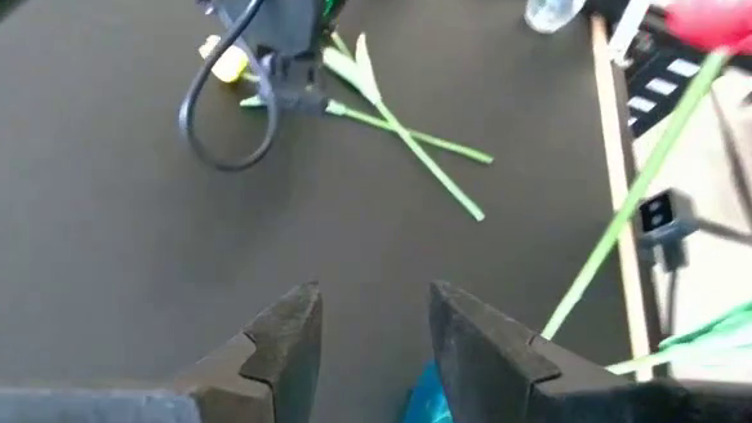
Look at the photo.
Horizontally, the green stem seen at <463, 150> is offset from the gripper to the right.
The axial distance from the jaws to the green stem seen at <463, 150> is 0.367 meters.
